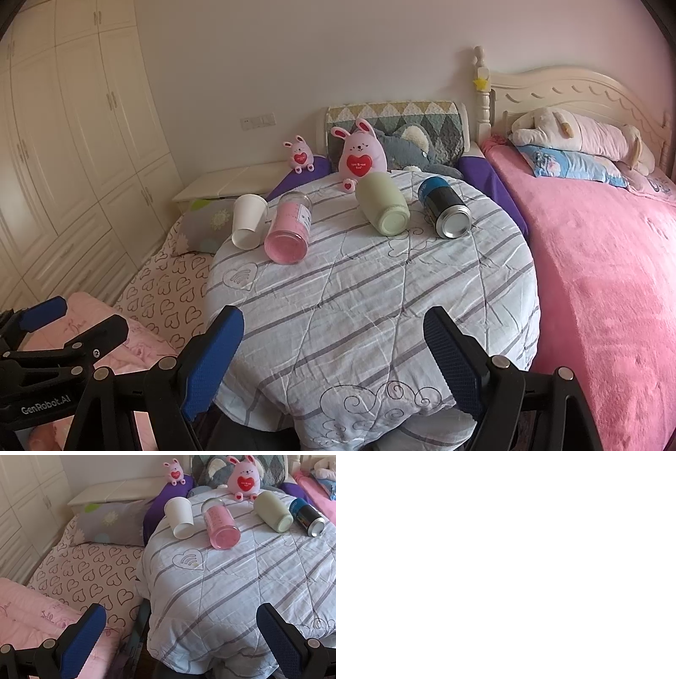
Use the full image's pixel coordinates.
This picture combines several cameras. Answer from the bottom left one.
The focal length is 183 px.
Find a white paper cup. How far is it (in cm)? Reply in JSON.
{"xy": [179, 517], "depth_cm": 41.9}
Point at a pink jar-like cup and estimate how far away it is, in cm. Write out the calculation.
Pixel: (220, 527)
Opposite edges: (206, 527), (234, 520)
Apparent span = √((234 − 206)² + (527 − 520)²) = 29 px
Real span ≈ 6.3 cm
Distance from the camera = focal length × real span / apparent span = 183 × 6.3 / 29 = 39.8 cm
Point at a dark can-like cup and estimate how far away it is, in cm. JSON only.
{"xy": [306, 516], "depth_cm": 38.9}
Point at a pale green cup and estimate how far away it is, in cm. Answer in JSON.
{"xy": [272, 514], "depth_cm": 41.1}
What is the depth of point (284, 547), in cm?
38.4
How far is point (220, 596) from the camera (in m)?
0.311
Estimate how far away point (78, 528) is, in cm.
122.1
